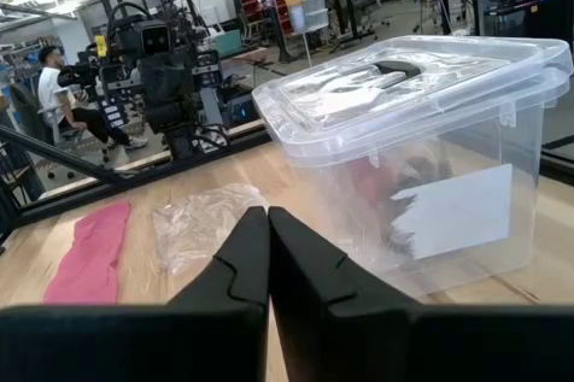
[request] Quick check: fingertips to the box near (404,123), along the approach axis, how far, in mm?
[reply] roughly 136 millimetres
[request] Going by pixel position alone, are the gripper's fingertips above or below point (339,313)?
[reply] above
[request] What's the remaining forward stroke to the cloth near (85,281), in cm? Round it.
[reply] roughly 30 centimetres
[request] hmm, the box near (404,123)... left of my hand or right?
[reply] right
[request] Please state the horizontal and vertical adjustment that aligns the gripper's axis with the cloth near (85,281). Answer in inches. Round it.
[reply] 8 inches to the left and 10 inches down
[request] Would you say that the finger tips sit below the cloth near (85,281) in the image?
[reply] no
